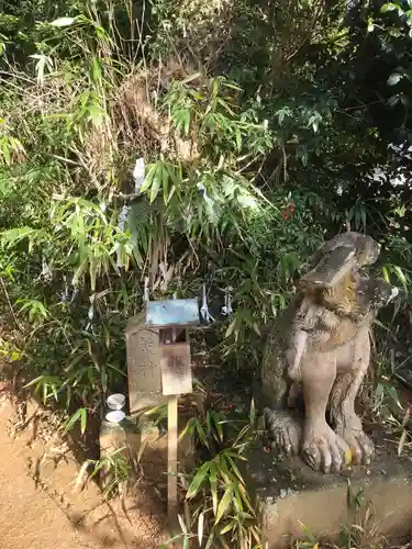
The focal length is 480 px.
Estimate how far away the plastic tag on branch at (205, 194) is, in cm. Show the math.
Edge pixels: (198, 182), (212, 206)
Real size ≈ 16.5 cm
Size in the image = √((212 − 198)² + (206 − 182)²) = 28 px
Depth = focal length × real size / size in the image = 480 × 16.5 / 28 = 282.9 cm
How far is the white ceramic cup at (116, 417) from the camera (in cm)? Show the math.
Edge pixels: (105, 416), (125, 416)
Real size ≈ 12.0 cm
Size in the image = 125 − 105 = 20 px
Depth = focal length × real size / size in the image = 480 × 12.0 / 20 = 288.0 cm
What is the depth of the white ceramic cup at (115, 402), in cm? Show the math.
Edge pixels: (105, 401), (125, 401)
Real size ≈ 12.1 cm
Size in the image = 125 − 105 = 20 px
Depth = focal length × real size / size in the image = 480 × 12.1 / 20 = 290.4 cm
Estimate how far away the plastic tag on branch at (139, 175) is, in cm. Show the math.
Edge pixels: (139, 157), (137, 194)
Real size ≈ 21.4 cm
Size in the image = √((139 − 137)² + (194 − 157)²) = 37 px
Depth = focal length × real size / size in the image = 480 × 21.4 / 37 = 277.6 cm
